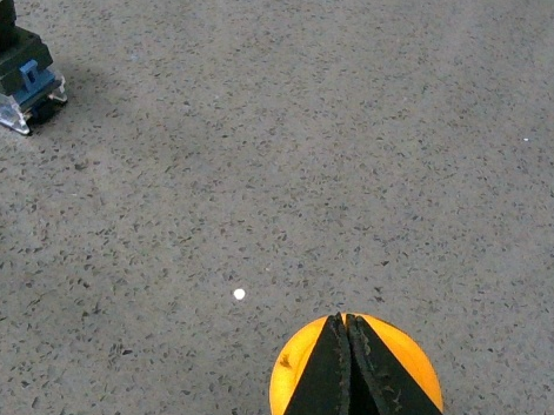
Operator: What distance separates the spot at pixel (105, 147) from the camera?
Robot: Approximately 23.0 centimeters.
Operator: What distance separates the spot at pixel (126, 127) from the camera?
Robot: Approximately 23.8 centimeters.
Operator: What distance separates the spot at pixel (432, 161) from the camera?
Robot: Approximately 24.4 centimeters.
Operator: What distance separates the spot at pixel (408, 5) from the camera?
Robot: Approximately 32.7 centimeters.
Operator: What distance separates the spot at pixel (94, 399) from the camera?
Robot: Approximately 16.4 centimeters.
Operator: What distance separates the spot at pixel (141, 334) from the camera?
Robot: Approximately 17.9 centimeters.
